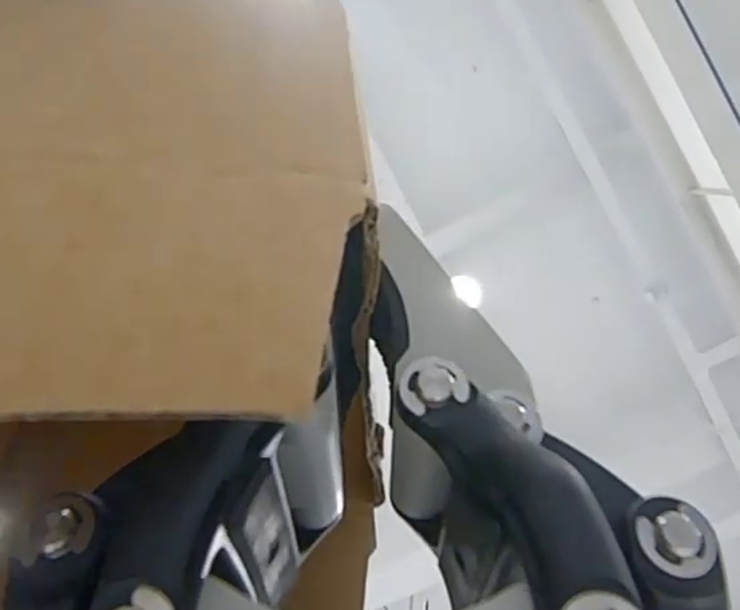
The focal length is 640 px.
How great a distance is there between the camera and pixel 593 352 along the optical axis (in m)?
7.821

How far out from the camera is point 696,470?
7835mm

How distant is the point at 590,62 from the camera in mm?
6834

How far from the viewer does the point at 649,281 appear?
24.043 feet

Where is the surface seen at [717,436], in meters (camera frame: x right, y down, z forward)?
(4.013, 1.515, 7.575)

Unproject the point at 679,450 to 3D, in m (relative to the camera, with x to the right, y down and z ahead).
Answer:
(3.673, 1.716, 7.841)

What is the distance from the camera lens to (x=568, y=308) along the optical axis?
7746 mm

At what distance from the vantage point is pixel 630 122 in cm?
691.1

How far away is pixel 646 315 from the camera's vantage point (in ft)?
24.685

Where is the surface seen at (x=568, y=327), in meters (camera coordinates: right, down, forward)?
(2.382, 0.260, 7.810)

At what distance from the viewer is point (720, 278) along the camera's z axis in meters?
6.604

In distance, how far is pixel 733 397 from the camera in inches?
285.96
